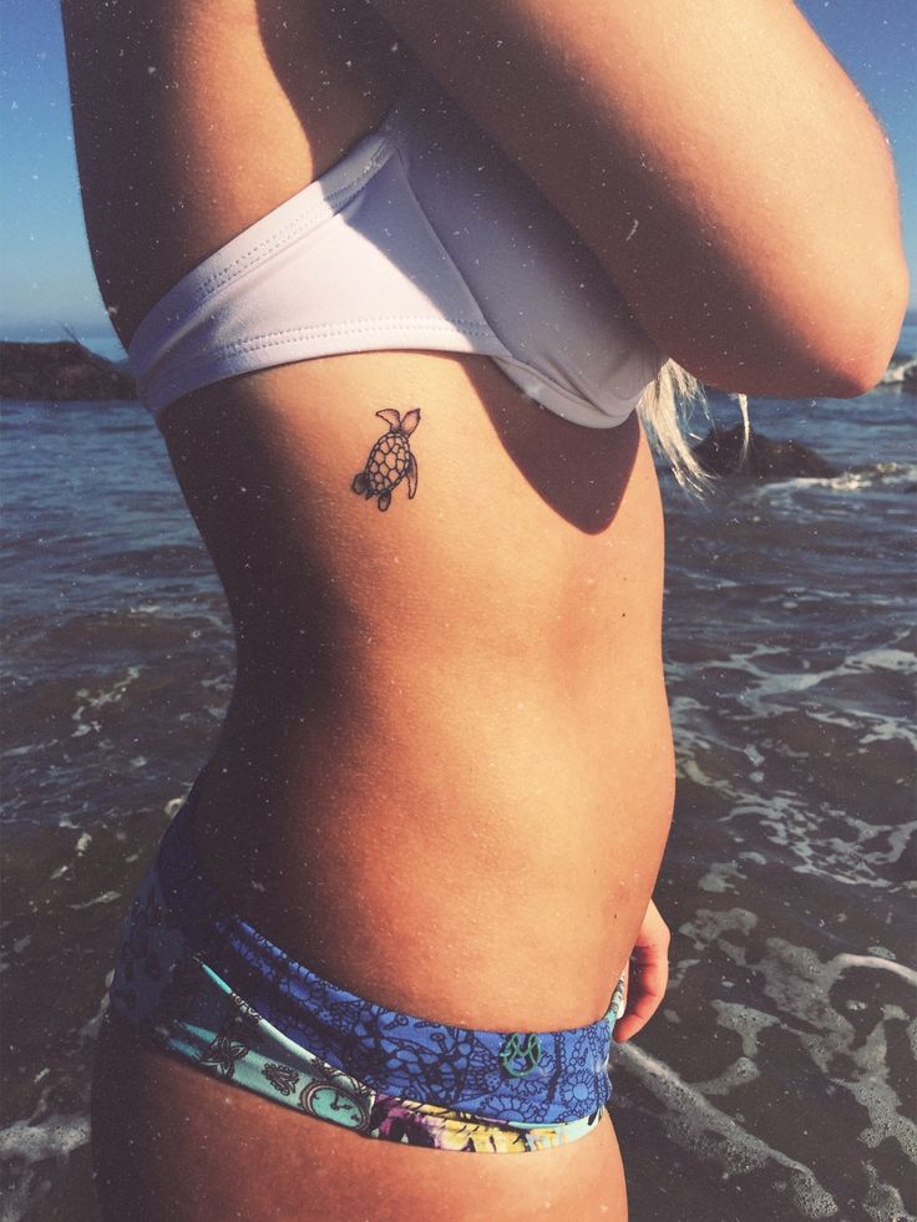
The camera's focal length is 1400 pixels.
The camera's distance to the blue patterned bikini bottom at x=340, y=1032 comes out to 62.3 centimetres.
Between the white bikini top at x=409, y=279 and the spot at pixel x=607, y=587, the one more in the foreground is the white bikini top at x=409, y=279.
The spot at pixel x=254, y=99 is at a depth of 58.1 centimetres.
The straight-line distance between the white bikini top at x=409, y=279 and the blue patterned bikini bottom at x=340, y=1032 is 33.3 centimetres.
The range from the camera to the spot at pixel x=644, y=214 is 57.3 centimetres.
The depth at the spot at pixel x=408, y=924 is 63.0 centimetres.
The real-world distance between the spot at pixel x=644, y=214 and the spot at pixel x=254, y=99 is approximately 16.9 centimetres.
